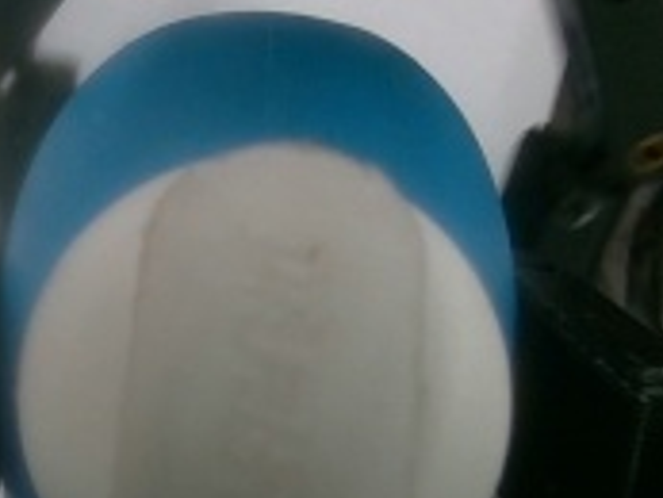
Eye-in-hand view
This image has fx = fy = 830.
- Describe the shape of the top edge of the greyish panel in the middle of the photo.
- Its top edge is rounded, like an arch.
- Check if pixel [595, 109] is closer to camera than pixel [67, 204]. Answer yes or no.
- no
- depth of the spot at pixel [262, 404]
Tell me briefly.
- 6.9 cm, roughly.
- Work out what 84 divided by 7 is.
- 12
- Out of the blue shoulder at pixel [262, 101] and pixel [542, 116], which is closer in? Tell me briefly.
- I'd say the blue shoulder at pixel [262, 101].
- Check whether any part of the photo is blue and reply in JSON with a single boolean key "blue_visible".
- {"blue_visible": true}
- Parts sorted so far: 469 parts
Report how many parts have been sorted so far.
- 469 parts
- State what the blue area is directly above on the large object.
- The blue area is directly above the whitish part with the greyish panel.
- How far apart, point to point, are pixel [492, 438] and the blue shoulder at pixel [262, 101]? Tell me briefly.
- Looks like 3.6 cm.
